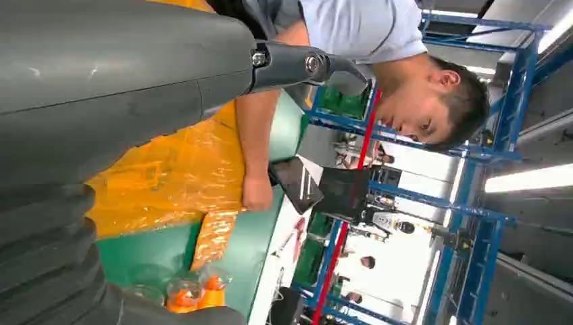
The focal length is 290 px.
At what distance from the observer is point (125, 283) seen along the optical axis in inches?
15.38

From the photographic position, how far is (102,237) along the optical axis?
33.6cm

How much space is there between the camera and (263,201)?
644 mm
